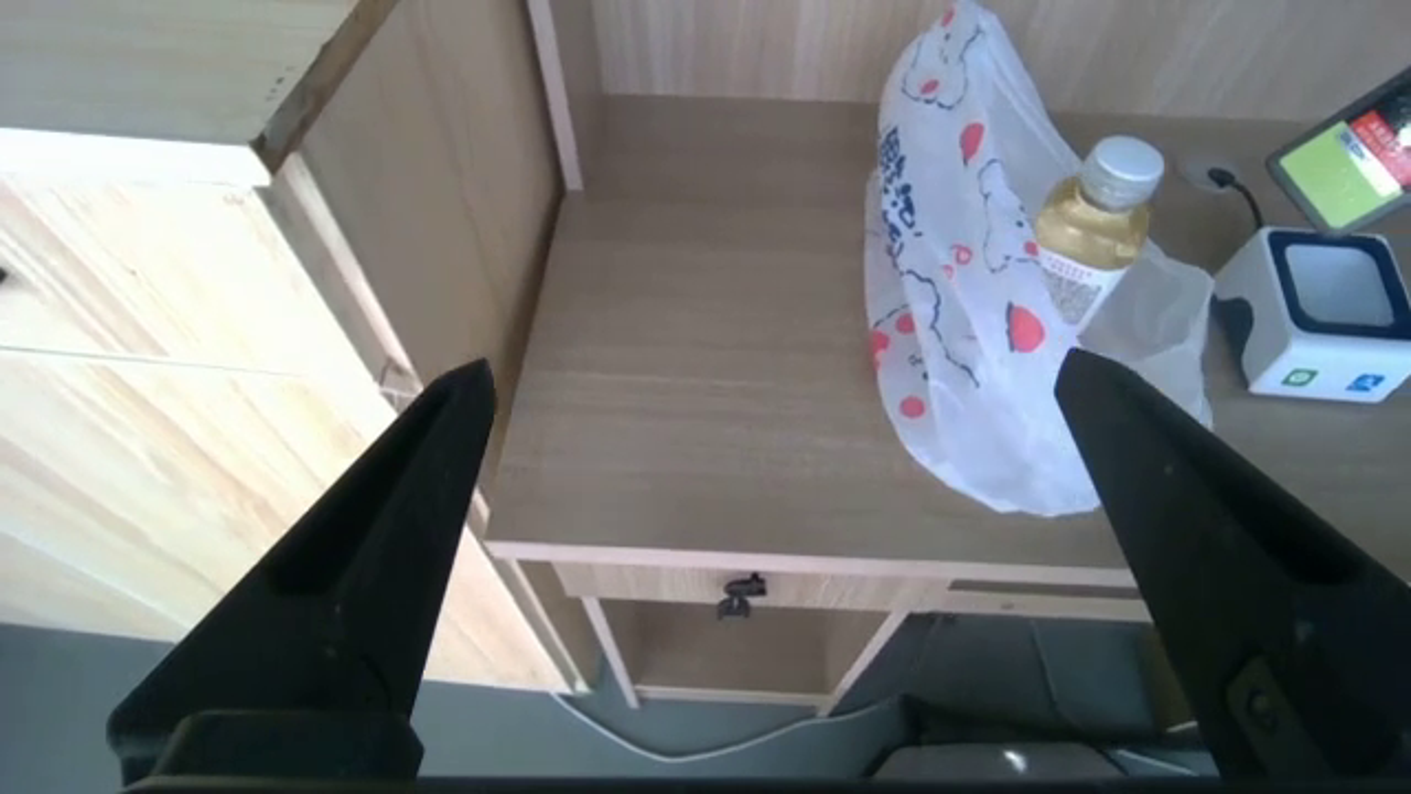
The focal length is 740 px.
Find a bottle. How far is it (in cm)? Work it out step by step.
Location: (1094, 217)
Opposite edges: (1051, 192), (1136, 255)
Size in pixels = √((1136 - 1051)² + (255 - 192)²) = 106 px
True size ≈ 6.1 cm
Distance = focal length × true size / size in pixels = 740 × 6.1 / 106 = 42.6 cm
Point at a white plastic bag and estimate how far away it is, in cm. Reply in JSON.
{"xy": [973, 338], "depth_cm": 45.6}
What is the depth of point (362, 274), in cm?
35.6
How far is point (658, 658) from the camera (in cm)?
102.1
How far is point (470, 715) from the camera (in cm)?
107.4
